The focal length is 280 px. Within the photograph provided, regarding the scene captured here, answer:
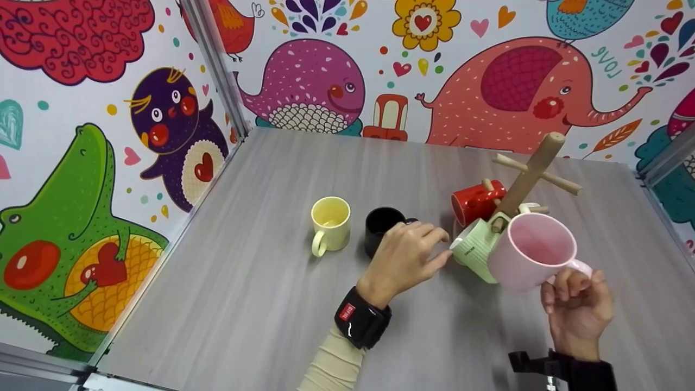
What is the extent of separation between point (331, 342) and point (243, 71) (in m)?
0.73

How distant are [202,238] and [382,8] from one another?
66.2 cm

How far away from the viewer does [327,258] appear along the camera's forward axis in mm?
623

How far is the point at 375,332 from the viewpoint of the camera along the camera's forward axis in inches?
14.15

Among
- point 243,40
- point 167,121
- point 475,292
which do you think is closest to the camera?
point 475,292

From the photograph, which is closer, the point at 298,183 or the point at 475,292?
the point at 475,292

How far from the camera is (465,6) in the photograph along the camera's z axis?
59.1 centimetres

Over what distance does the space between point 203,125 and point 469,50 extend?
707 mm

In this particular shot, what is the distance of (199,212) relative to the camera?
0.71 meters

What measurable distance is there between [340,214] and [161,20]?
561 mm

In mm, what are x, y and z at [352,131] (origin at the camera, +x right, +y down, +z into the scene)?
(12, -185, 880)

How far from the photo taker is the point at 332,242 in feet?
2.01

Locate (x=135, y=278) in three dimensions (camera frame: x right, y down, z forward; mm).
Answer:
(-469, 192, 623)

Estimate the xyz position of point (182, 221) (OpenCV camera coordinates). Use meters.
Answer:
(-0.438, 0.081, 0.747)

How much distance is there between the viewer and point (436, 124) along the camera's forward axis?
0.81m

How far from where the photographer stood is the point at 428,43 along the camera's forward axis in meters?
0.65

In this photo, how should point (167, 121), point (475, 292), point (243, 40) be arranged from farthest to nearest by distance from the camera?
point (243, 40)
point (167, 121)
point (475, 292)

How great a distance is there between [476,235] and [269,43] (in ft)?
2.17

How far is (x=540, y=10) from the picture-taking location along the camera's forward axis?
56.8cm

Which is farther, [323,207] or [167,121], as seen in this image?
[167,121]

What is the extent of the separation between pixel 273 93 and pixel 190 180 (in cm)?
33.6

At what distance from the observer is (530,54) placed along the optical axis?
0.63 meters

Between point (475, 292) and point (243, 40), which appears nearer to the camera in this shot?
point (475, 292)
